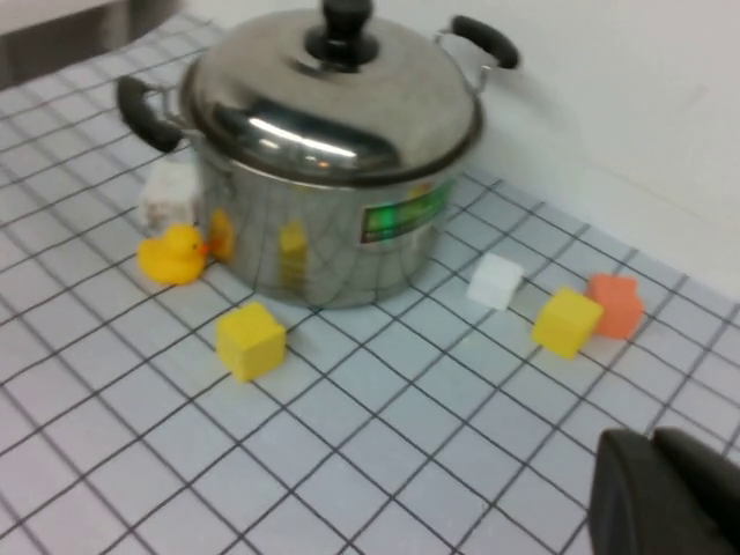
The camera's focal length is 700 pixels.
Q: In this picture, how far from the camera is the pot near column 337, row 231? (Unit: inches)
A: Somewhere near 19.1 in.
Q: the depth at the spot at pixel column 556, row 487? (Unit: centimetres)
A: It's roughly 46.3 cm from the lens.
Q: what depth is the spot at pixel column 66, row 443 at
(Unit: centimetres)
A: Roughly 44.6 cm from the viewpoint.
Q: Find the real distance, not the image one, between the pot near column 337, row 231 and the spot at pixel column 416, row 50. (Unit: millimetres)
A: About 153 mm, straight-line.
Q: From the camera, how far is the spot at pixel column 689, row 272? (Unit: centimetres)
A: 61.7 cm, roughly.
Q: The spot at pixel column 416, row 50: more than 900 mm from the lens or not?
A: no
